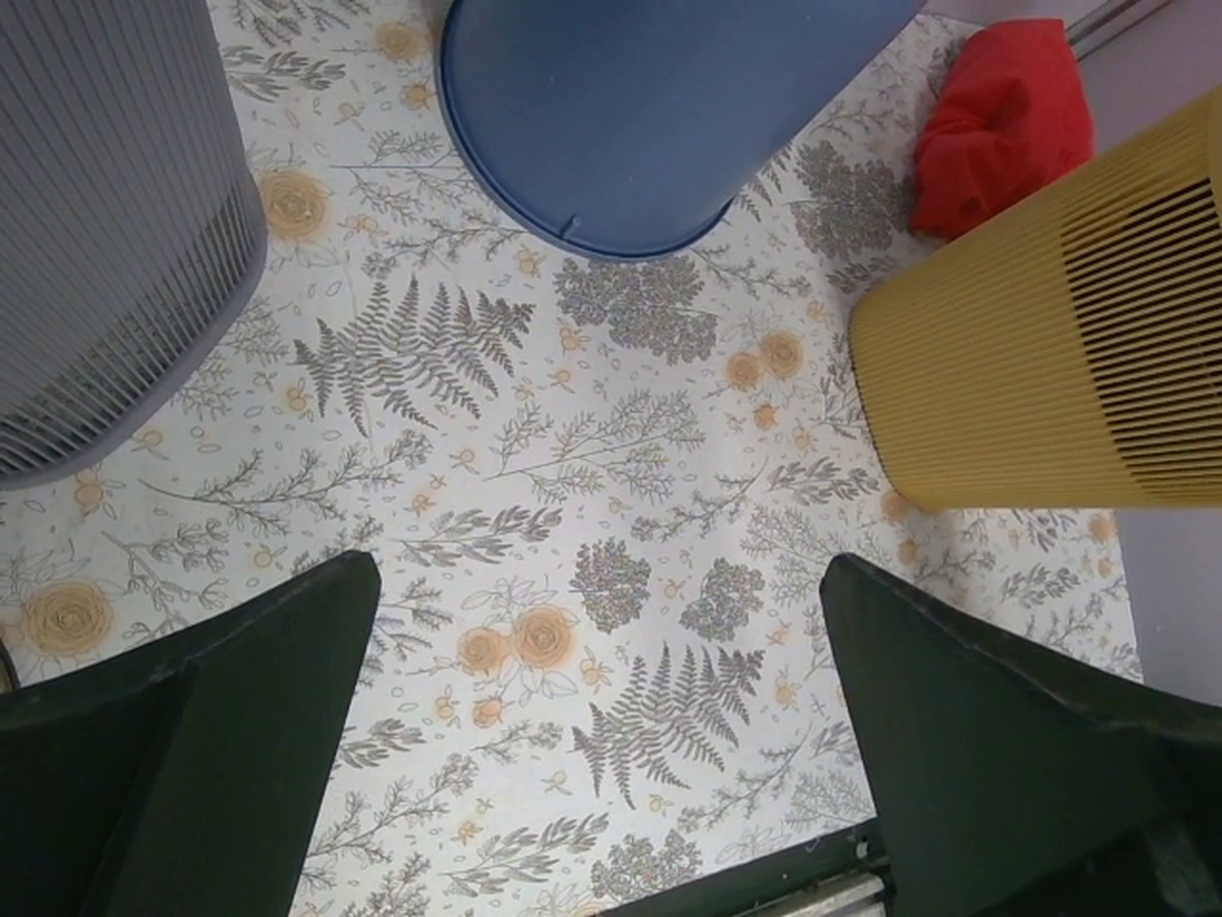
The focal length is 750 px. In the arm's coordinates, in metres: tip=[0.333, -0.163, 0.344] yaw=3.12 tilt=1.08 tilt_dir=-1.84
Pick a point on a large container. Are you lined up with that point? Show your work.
Large container: pixel (134, 234)
Where the gripper would land if lowered vertically: (376, 574)
Gap right in the picture ≈ -0.116 m
Gap up in the picture ≈ 0.129 m
Picture right, in the arm's axes = (cos(yaw), sin(yaw)) = (cos(3.12), sin(3.12)) = (-1.000, 0.022)
Picture up, in the arm's axes = (-sin(yaw), cos(yaw)) = (-0.022, -1.000)
Move = gap right × picture right + gap up × picture up = -0.116 × (-1.000, 0.022) + 0.129 × (-0.022, -1.000) = (0.113, -0.132) m
Goal = tip + move = (0.333, -0.163) + (0.113, -0.132) = (0.446, -0.295) m
Distance to move = √(0.113² + (-0.132)²) = 0.174 m
Lined up (within 0.02 m)? 0.174 ≥ 0.02, so no
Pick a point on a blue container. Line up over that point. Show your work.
Blue container: pixel (613, 123)
Where the gripper would land if lowered vertically: (376, 574)
Gap right in the picture ≈ 0.099 m
Gap up in the picture ≈ 0.245 m
Picture right, in the arm's axes = (cos(yaw), sin(yaw)) = (cos(3.12), sin(3.12)) = (-1.000, 0.022)
Picture up, in the arm's axes = (-sin(yaw), cos(yaw)) = (-0.022, -1.000)
Move = gap right × picture right + gap up × picture up = 0.099 × (-1.000, 0.022) + 0.245 × (-0.022, -1.000) = (-0.104, -0.243) m
Goal = tip + move = (0.333, -0.163) + (-0.104, -0.243) = (0.229, -0.406) m
Distance to move = √((-0.104)² + (-0.243)²) = 0.264 m
Lined up to begin with (within 0.02 m)? 0.264 ≥ 0.02, so no
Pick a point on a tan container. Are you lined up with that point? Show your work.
Tan container: pixel (1037, 367)
Where the gripper would land if lowered vertically: (376, 574)
Gap right in the picture ≈ 0.368 m
Gap up in the picture ≈ 0.126 m
Picture right, in the arm's axes = (cos(yaw), sin(yaw)) = (cos(3.12), sin(3.12)) = (-1.000, 0.022)
Picture up, in the arm's axes = (-sin(yaw), cos(yaw)) = (-0.022, -1.000)
Move = gap right × picture right + gap up × picture up = 0.368 × (-1.000, 0.022) + 0.126 × (-0.022, -1.000) = (-0.371, -0.118) m
Goal = tip + move = (0.333, -0.163) + (-0.371, -0.118) = (-0.038, -0.281) m
Distance to move = √((-0.371)² + (-0.118)²) = 0.389 m
Lined up (within 0.02 m)? 0.389 ≥ 0.02, so no
